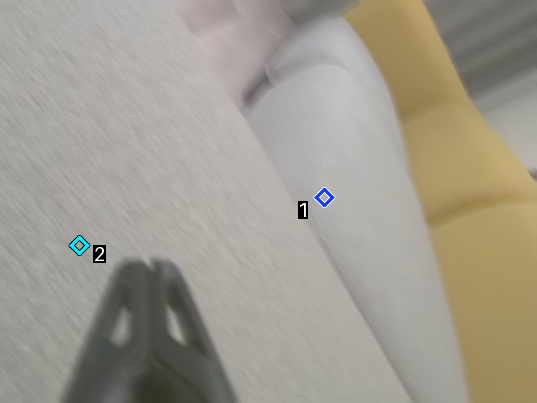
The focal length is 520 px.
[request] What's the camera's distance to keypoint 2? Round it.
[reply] approximately 16 cm
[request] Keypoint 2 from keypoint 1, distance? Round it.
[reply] approximately 56 cm
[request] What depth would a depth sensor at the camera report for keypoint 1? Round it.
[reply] approximately 71 cm
